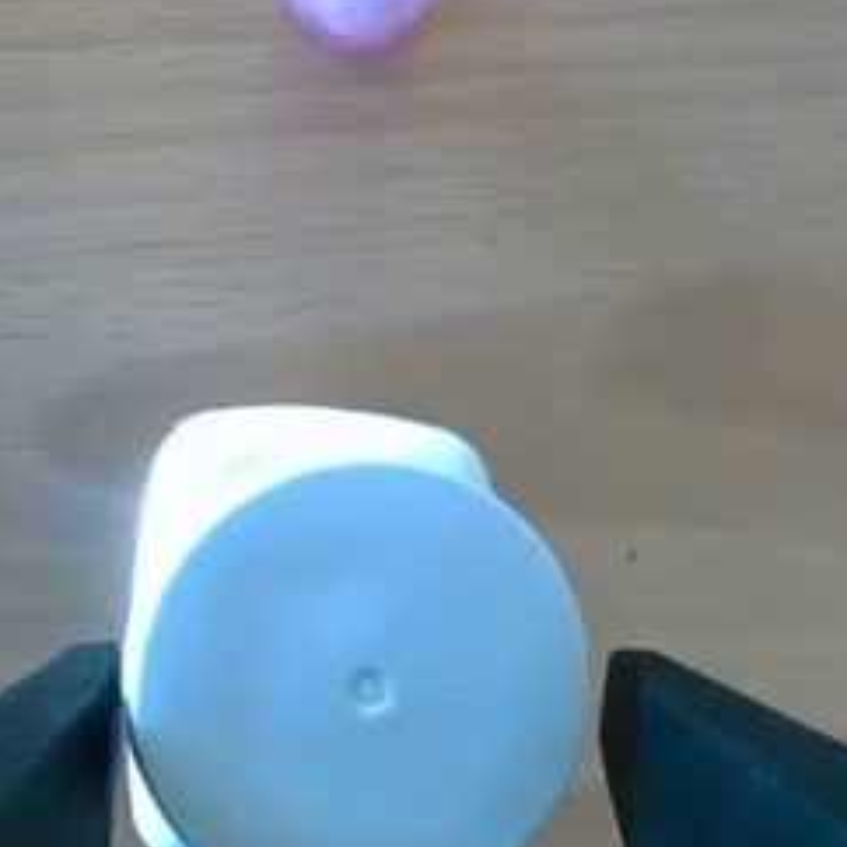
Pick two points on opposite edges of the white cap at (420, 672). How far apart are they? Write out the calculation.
Physical span ≈ 3.9 cm
Opposite edges: (129, 639), (581, 691)
Span in the image = √((581 − 129)² + (691 − 639)²) = 455 px
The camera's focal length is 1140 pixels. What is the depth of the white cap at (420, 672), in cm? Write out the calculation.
Distance = focal length × physical span / span in the image = 1140 × 3.9 / 455 = 9.8 cm
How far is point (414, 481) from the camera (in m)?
0.10
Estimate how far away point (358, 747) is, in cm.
9.6
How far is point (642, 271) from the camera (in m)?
0.18
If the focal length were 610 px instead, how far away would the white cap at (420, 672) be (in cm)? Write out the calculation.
Distance = focal length × physical span / span in the image = 610 × 3.9 / 455 = 5.2 cm
